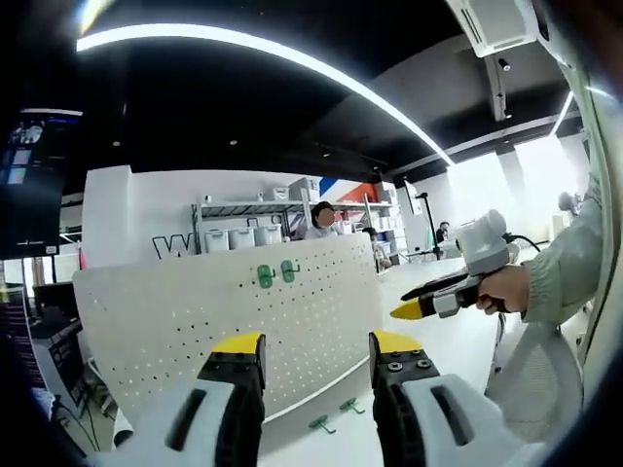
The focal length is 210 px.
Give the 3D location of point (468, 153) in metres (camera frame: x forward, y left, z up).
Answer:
(3.945, -4.029, 2.199)

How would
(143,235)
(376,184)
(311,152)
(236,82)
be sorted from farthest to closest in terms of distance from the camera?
(376,184) → (311,152) → (143,235) → (236,82)

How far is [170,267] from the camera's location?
0.266 meters

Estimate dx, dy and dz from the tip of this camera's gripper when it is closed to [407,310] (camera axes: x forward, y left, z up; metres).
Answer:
(0.121, -0.127, -0.049)

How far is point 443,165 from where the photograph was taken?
183.78 inches

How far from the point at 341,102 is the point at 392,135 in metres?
1.560

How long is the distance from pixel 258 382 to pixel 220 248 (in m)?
2.285

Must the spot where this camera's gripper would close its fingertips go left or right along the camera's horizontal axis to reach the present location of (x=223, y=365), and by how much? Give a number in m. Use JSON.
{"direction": "left", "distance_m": 0.036}

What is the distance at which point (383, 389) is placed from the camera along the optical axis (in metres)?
0.061

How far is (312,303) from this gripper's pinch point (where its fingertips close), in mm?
318

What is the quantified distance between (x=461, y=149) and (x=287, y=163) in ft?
13.941

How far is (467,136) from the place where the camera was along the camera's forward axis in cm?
342.5

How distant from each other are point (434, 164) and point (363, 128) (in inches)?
117.27

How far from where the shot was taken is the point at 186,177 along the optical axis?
8.124 feet

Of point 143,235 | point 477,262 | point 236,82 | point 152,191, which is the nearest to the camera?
point 477,262

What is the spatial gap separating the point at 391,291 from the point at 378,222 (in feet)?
11.199

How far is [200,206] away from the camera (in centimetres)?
197.8

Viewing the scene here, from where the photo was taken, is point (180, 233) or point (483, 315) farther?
point (180, 233)

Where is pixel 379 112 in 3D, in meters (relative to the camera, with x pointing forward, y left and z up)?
(2.687, -1.004, 1.954)

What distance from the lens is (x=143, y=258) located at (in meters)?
1.948

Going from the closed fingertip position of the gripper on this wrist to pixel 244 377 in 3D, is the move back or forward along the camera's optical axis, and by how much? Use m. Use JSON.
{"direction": "back", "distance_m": 0.061}

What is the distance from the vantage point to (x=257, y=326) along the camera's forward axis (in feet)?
1.118

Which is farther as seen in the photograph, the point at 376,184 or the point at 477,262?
the point at 376,184

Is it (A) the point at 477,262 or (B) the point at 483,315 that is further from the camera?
(B) the point at 483,315

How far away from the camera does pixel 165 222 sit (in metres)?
2.220

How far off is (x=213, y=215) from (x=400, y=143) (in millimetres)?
3821

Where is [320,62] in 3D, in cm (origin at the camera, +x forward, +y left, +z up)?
(124.0, -4.7, 143.3)
